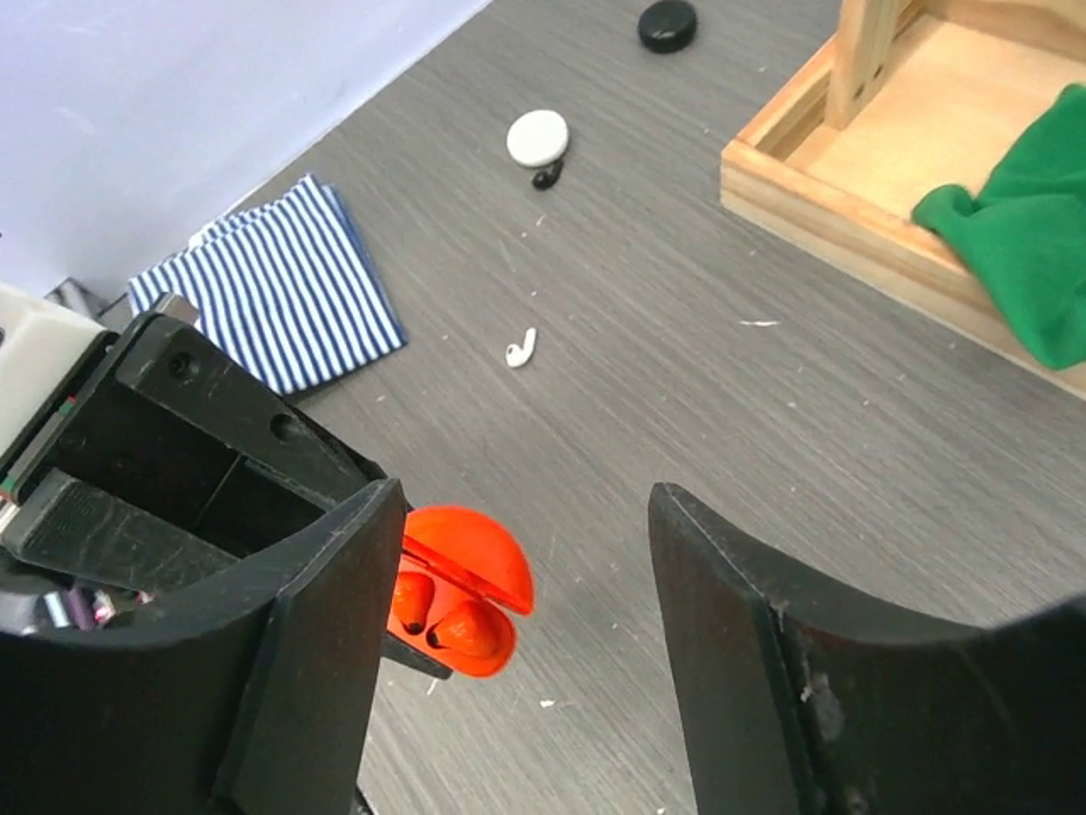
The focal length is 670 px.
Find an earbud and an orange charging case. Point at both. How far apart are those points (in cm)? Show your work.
Earbud: pixel (413, 595), depth ~ 18.5 cm
Orange charging case: pixel (477, 567), depth ~ 17.8 cm
Difference across the image ~ 2.1 cm
Depth difference = 18.5 - 17.8 = 0.7 cm
Total distance = sqrt(difference across the image**2 + depth difference**2) = sqrt(2.1**2 + 0.7**2) = 2.2 cm
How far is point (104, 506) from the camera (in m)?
0.167
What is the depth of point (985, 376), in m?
0.387
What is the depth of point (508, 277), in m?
0.500
